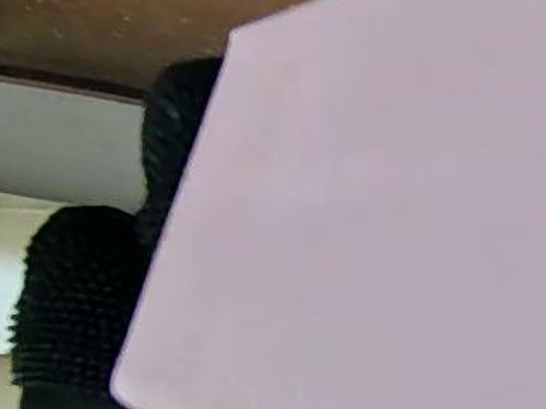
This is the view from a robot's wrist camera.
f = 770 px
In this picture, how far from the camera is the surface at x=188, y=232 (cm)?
9.2 cm

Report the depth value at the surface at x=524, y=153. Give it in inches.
2.6 in

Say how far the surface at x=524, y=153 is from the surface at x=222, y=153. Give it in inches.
1.5 in

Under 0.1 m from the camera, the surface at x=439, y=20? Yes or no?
yes

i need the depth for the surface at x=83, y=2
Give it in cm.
23.3 cm

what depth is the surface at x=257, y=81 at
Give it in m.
0.094 m

